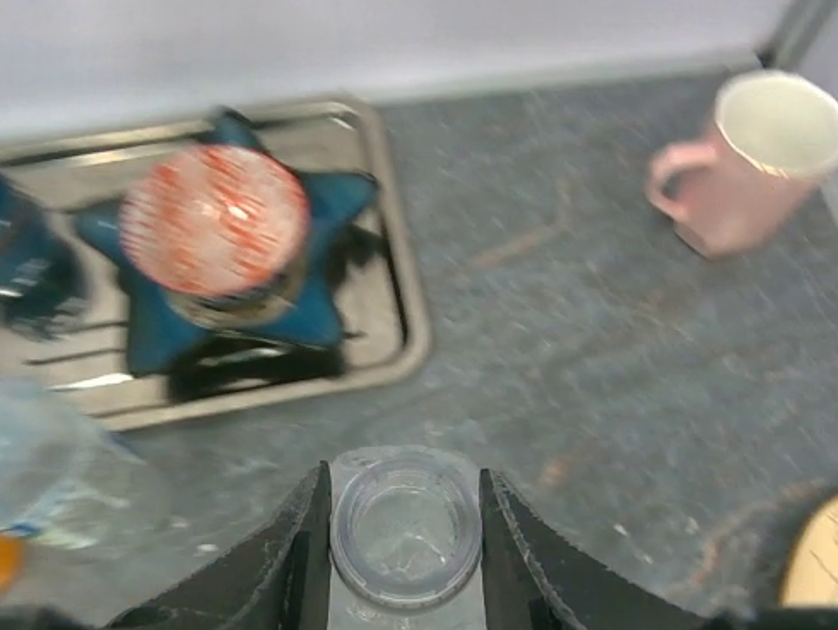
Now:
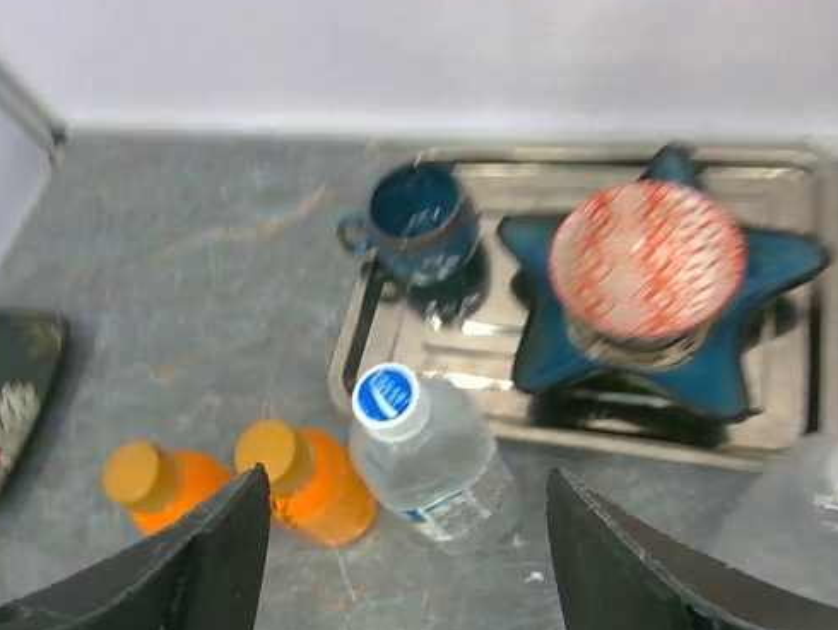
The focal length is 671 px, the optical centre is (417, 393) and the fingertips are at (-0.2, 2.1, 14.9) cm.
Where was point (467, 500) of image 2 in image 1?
[86, 494]
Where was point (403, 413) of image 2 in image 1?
out of view
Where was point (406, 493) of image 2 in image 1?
[5, 508]
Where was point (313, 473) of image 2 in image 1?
out of view
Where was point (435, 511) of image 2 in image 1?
[51, 516]
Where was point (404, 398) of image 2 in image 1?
out of view
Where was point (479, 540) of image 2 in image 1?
[135, 534]
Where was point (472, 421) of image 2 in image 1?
[57, 411]
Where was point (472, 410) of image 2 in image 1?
[57, 399]
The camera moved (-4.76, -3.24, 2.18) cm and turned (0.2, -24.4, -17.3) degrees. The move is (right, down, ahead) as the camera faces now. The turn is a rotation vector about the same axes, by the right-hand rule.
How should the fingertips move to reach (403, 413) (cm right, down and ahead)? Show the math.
Same point in image 1: out of view, so can't triangulate
Depth by eye: about 27.7 cm
Right of the camera = (x - centre x) * depth / focal length = (403 - 417) * 27.7 / 671 = -0.6 cm
Down from the camera = (y - centre y) * depth / focal length = (413 - 393) * 27.7 / 671 = 0.8 cm
From the fingertips = (right, down, depth) - fingertips = (-0.6, 0.8, 27.7) - (-0.2, 2.1, 14.9) = (-0.4, -1.3, 12.8) cm
Between the fingers? no
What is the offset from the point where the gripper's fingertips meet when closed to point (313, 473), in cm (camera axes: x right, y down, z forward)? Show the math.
Same point in image 1: out of view, so can't triangulate
Depth by eye: about 39.2 cm
Right of the camera = (x - centre x) * depth / focal length = (313 - 417) * 39.2 / 671 = -6.1 cm
Down from the camera = (y - centre y) * depth / focal length = (473 - 393) * 39.2 / 671 = 4.7 cm
From the fingertips = (right, down, depth) - fingertips = (-6.1, 4.7, 39.2) - (-0.2, 2.1, 14.9) = (-5.9, 2.6, 24.3) cm
Between the fingers? no
